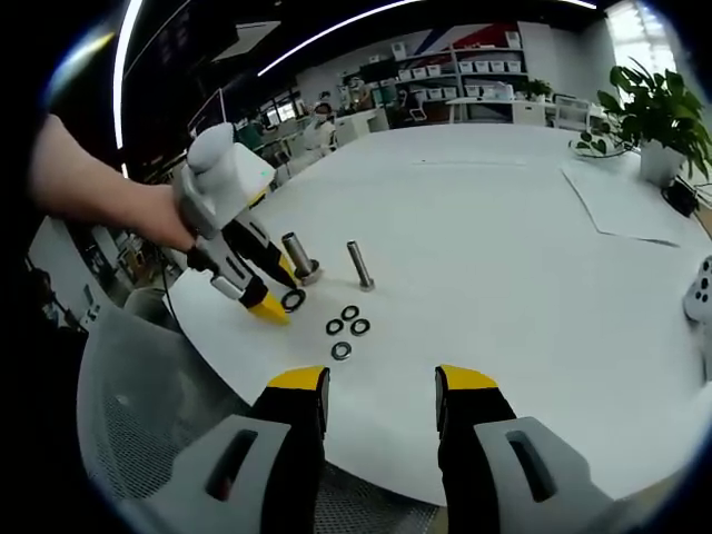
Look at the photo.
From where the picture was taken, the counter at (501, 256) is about 9.3 inches away.
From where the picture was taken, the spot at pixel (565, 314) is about 6.2 inches away.
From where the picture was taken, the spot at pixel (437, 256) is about 10.5 inches away.
